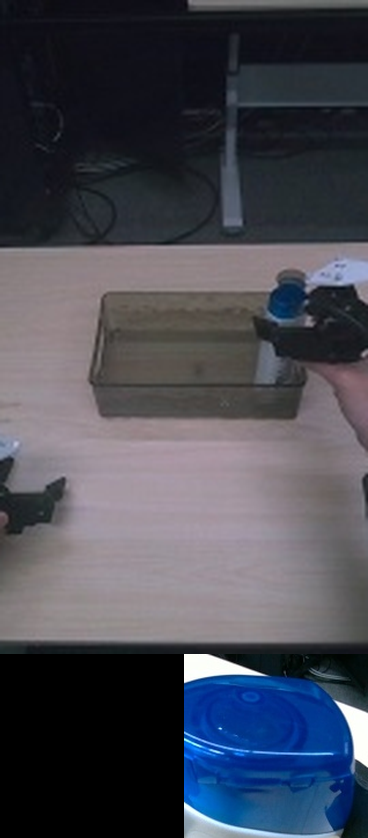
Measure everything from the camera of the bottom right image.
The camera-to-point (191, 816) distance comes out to 7 centimeters.
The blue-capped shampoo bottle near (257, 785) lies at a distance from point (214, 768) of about 1 centimeter.
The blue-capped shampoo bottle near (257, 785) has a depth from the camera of 6 centimeters.
